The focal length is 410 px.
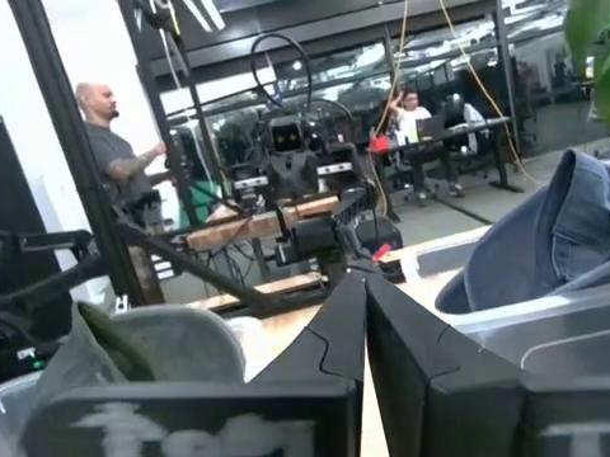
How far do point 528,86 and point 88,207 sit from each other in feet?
17.891

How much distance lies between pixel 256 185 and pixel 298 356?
1.761 feet

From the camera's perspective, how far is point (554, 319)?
0.278 meters

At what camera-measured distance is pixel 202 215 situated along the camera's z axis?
199.7 cm

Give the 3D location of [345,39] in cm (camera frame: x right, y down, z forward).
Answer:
(51.0, -237.5, 513.7)

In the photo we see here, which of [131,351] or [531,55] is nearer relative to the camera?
[131,351]

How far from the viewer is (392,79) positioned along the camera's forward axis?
499.3 cm

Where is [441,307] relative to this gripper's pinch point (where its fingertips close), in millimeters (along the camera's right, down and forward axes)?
(124, 64, 311)

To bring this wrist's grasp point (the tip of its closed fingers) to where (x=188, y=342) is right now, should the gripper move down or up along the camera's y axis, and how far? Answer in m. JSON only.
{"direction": "down", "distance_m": 0.075}

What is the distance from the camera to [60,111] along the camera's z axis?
660mm

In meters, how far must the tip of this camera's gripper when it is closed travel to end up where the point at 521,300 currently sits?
0.321

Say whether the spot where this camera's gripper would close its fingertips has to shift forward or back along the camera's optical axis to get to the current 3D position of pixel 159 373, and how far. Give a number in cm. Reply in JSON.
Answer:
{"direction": "forward", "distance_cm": 23.2}

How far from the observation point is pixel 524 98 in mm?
4889

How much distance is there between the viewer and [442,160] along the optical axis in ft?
15.465

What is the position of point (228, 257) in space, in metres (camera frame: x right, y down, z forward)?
(-0.326, 0.122, 1.797)

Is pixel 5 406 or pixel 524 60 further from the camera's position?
pixel 524 60

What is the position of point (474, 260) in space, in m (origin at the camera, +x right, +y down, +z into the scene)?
(0.177, 0.034, 0.420)

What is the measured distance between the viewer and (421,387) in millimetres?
65

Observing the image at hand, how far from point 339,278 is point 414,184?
4.269m

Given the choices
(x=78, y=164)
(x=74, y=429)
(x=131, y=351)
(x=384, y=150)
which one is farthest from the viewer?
(x=384, y=150)

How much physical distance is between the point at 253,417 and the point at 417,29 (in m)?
5.662

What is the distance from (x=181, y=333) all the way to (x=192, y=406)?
0.329 meters

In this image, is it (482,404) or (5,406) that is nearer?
(482,404)

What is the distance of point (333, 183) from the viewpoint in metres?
0.600

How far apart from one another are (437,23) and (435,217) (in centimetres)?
249.7

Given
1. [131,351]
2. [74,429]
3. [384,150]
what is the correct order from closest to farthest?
1. [74,429]
2. [131,351]
3. [384,150]

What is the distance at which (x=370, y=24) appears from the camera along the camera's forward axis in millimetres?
5044
